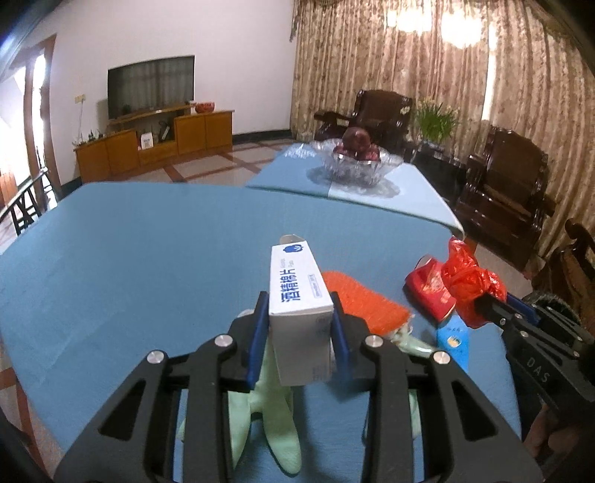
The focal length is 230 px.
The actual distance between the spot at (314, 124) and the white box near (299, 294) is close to 3.748 metres.
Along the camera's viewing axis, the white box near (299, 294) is 0.109 metres out.
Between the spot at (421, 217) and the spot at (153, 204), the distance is 0.639 metres.
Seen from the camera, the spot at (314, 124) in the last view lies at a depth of 3.306 metres.
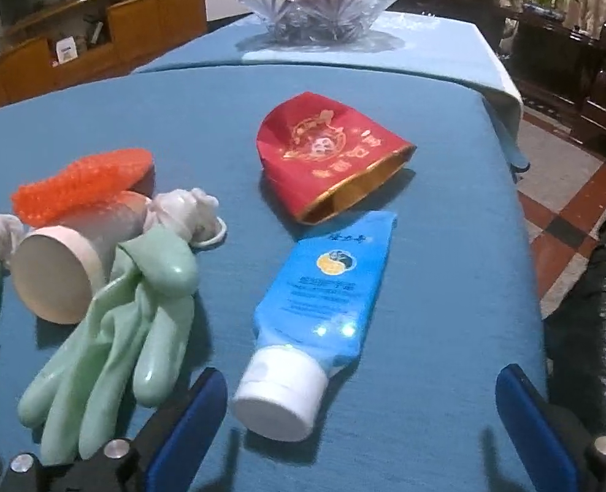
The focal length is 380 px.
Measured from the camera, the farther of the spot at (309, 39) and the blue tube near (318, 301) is the spot at (309, 39).
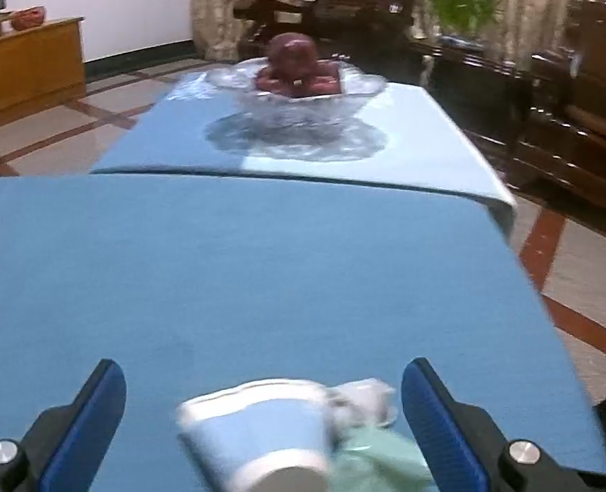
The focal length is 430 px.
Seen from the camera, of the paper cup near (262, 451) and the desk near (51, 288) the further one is the desk.
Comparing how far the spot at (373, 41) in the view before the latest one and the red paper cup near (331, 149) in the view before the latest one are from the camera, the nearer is the red paper cup near (331, 149) in the view before the latest one.
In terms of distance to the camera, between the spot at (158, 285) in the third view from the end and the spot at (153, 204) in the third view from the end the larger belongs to the spot at (153, 204) in the third view from the end.
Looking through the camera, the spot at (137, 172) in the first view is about 2.076 metres away.
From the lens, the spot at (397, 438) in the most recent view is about 0.216 metres away.
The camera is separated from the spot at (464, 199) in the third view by 0.520 metres.
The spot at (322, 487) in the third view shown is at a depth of 0.188 metres.
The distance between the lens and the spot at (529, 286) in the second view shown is 0.165 metres.
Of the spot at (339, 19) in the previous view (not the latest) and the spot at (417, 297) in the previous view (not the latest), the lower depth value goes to the spot at (417, 297) in the previous view (not the latest).
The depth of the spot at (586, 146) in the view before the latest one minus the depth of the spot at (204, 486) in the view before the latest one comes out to 1.198 metres.
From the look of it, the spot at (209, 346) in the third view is 0.301 metres from the camera.
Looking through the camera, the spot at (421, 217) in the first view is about 0.489 metres away.
